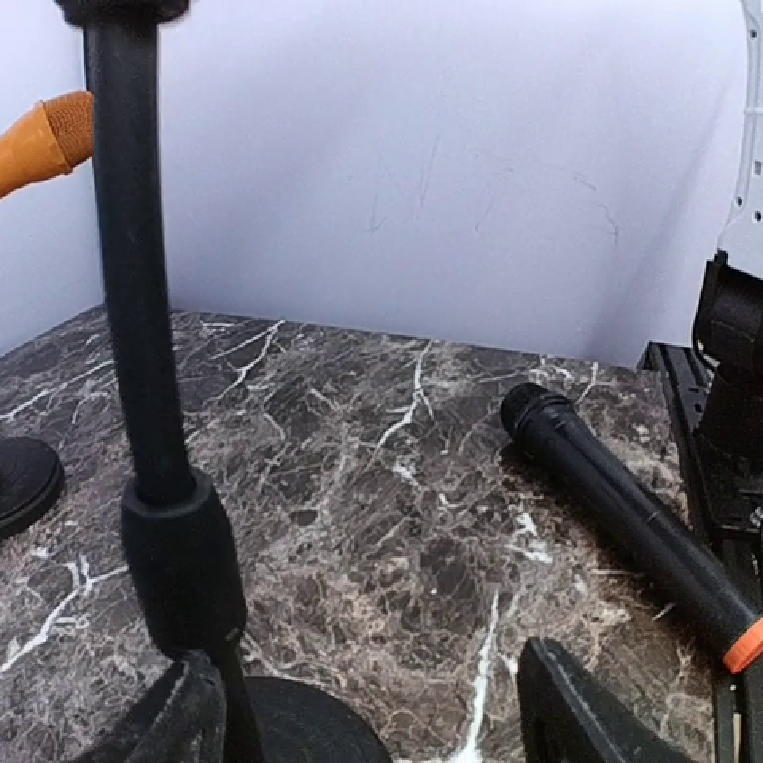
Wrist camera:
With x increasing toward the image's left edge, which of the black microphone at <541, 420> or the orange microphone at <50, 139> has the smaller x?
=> The black microphone
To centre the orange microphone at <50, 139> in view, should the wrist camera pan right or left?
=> Left
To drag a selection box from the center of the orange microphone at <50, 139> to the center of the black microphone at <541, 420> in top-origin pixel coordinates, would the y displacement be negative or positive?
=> Positive
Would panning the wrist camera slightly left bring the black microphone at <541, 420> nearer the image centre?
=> No
